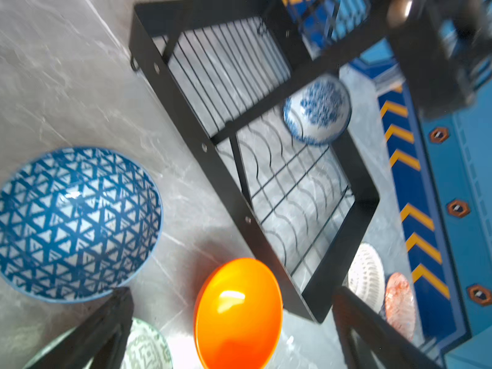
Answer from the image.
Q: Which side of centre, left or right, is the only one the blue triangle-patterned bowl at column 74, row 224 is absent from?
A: right
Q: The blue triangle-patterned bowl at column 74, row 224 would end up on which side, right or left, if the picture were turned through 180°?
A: right
